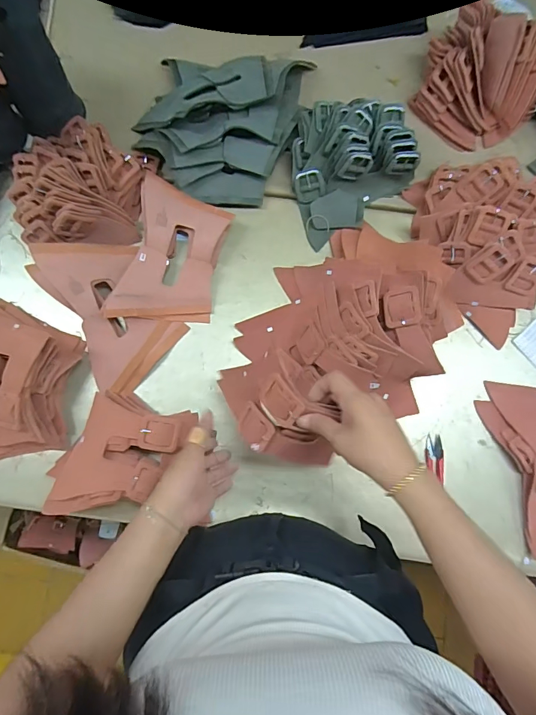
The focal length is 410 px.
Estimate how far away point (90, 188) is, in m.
0.563
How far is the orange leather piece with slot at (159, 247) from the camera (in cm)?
61.4
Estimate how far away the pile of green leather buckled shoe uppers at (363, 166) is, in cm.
61.8
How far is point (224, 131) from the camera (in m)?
0.610
